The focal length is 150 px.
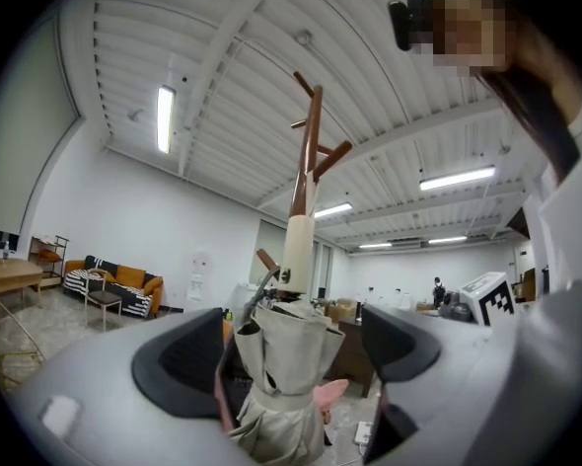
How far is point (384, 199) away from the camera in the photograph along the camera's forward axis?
2723 millimetres

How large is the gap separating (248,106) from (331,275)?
4.924 metres

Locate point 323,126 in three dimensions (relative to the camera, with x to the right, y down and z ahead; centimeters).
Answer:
(38.0, -127.8, 155.6)

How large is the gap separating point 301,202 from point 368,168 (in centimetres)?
236.3

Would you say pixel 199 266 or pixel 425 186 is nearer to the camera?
pixel 425 186

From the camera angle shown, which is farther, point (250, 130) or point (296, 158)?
point (296, 158)

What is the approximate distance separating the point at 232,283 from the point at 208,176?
7.720 feet

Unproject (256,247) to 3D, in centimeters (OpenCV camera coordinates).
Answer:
(-84.1, 35.2, 360.8)

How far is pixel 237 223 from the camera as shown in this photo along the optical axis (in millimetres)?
3314

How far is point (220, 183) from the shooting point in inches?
118.35

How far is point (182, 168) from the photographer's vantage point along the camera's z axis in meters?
2.246

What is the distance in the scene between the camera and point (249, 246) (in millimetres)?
3440

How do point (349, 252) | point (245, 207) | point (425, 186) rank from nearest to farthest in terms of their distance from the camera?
point (425, 186)
point (245, 207)
point (349, 252)

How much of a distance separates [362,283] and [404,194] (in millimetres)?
3757

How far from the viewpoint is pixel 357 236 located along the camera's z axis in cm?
485.1

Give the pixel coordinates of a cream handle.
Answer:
[282,381]

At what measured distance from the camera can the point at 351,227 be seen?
170.15 inches

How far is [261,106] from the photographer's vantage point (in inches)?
54.31
